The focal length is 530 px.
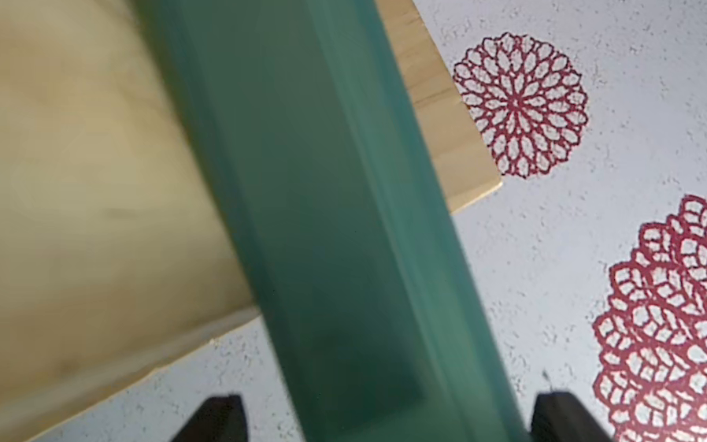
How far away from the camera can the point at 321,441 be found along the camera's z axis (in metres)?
0.08

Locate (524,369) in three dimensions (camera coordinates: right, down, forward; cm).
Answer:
(18.8, 14.7, 59.6)

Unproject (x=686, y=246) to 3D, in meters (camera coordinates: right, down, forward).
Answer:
(0.372, 0.026, 0.571)

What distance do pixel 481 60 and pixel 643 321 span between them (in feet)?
1.07

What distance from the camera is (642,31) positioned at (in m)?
0.58

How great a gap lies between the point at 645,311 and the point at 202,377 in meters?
0.50

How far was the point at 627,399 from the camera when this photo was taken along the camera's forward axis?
577 millimetres

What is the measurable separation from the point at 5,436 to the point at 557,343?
23.84 inches

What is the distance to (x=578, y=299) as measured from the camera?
588 mm

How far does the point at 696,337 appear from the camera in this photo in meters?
0.57

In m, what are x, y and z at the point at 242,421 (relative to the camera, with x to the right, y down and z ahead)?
(-0.020, 0.034, 0.111)

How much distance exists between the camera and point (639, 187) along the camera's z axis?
580 millimetres

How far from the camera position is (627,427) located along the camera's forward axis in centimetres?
57.6

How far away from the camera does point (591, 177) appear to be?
1.928ft

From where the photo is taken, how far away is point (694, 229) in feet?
1.87
